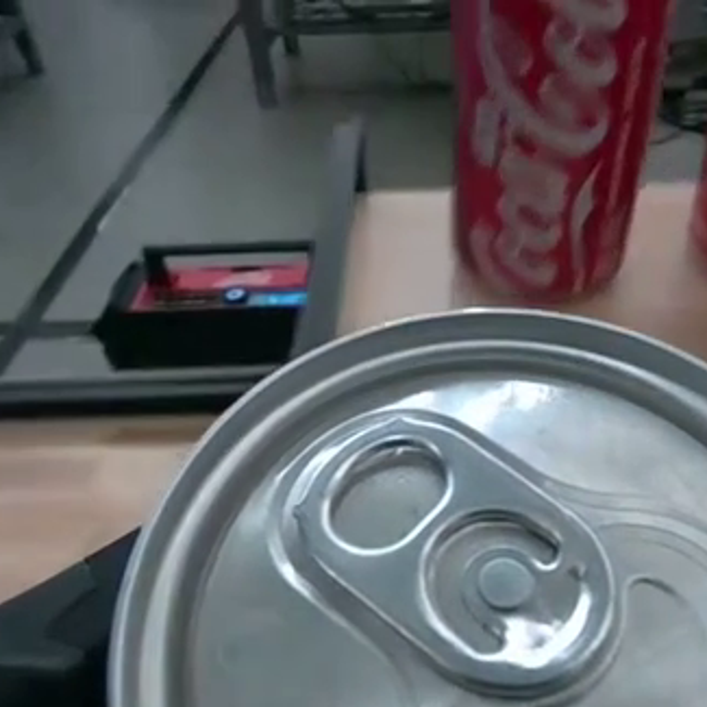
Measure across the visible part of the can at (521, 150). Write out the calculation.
True span ~ 5.9 cm
Edge pixels: (455, 150), (645, 150)
Span in the image = 645 - 455 = 190 px
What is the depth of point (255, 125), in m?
2.760
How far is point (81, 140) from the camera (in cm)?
274.5
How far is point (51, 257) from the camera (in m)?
2.156
